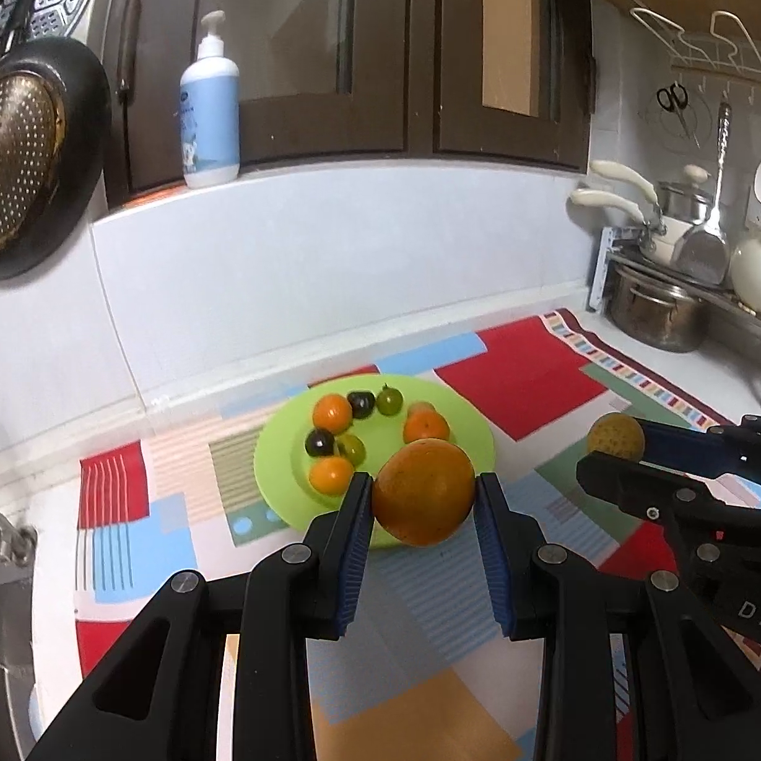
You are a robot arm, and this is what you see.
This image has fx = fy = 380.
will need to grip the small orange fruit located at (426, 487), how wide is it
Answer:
1.1 in.
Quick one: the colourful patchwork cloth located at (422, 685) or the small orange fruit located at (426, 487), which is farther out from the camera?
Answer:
The colourful patchwork cloth.
